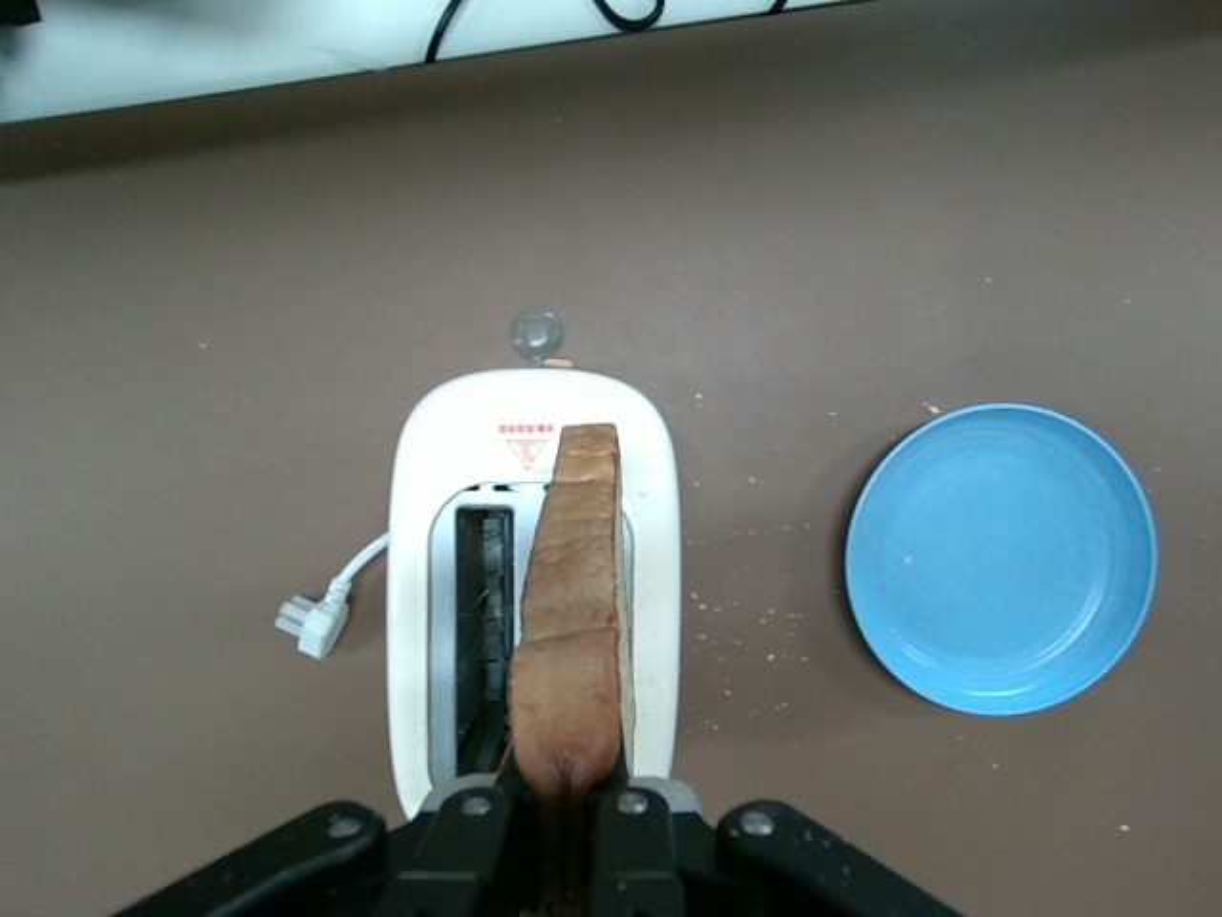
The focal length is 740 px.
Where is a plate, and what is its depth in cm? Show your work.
Location: (1003, 549)
Edge pixels: (846, 558), (1156, 558)
Size in pixels = 1156 − 846 = 310 px
Real size ≈ 19.6 cm
Distance = focal length × real size / size in pixels = 740 × 19.6 / 310 = 46.8 cm
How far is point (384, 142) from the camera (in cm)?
47.3
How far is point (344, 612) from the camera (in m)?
0.47
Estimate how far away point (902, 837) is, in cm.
49.2
